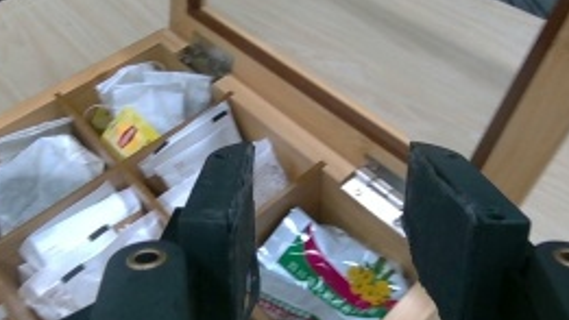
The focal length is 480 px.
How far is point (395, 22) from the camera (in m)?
0.421
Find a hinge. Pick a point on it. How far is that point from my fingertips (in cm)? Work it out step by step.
Where the fingertips would meet: pixel (326, 175), depth: about 11.2 cm
Hinge: pixel (376, 186), depth: about 21.7 cm
Forward = object depth - fingertip depth = 21.7 - 11.2 = 10.5 cm
Right of the fingertips: about 3.1 cm
Down from the fingertips: about 1.1 cm
Distance = sqrt(forward^2 + right^2 + down^2) = sqrt(10.5^2 + 3.1^2 + 1.1^2) = 11.0 cm
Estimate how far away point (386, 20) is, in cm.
42.3
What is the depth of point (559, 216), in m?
0.288
